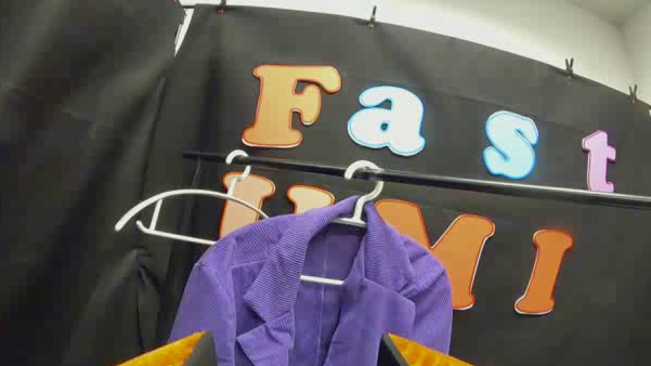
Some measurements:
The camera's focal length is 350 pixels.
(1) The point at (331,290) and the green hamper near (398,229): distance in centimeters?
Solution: I can't answer that: there isn't a green hamper in the photo.
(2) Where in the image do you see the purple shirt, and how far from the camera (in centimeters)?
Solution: (315,335), 46.5cm
